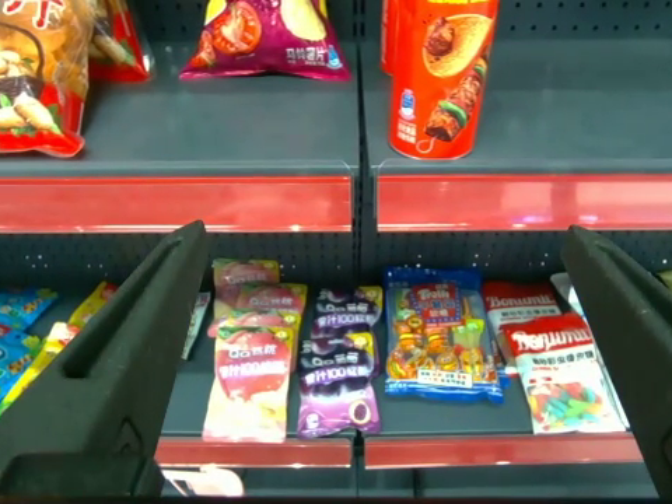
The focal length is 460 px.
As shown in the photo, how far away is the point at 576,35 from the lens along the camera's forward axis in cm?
53.9

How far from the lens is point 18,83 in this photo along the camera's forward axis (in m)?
0.35

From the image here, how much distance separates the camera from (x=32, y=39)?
364mm

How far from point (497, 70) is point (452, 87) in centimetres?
21.3

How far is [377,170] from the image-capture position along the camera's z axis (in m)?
0.32

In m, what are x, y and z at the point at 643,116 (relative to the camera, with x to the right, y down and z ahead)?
(0.264, -0.116, 0.380)

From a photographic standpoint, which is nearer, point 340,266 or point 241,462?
point 241,462

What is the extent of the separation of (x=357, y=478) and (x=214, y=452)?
20.3cm

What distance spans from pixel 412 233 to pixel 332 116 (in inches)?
15.43

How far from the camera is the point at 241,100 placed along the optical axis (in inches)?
16.93

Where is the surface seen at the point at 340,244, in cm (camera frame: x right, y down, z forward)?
(1.1, -1.2, 76.4)

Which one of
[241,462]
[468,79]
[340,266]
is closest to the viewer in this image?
[468,79]

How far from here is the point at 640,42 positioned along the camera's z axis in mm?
529

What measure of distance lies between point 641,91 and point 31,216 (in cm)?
53.8

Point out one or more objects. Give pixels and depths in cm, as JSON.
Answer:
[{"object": "sachets", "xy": [326, 357], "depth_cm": 68.0}]

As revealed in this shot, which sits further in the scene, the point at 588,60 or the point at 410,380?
the point at 410,380

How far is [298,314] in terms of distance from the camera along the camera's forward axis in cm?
71.8

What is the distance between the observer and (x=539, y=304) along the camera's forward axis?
71.4 centimetres
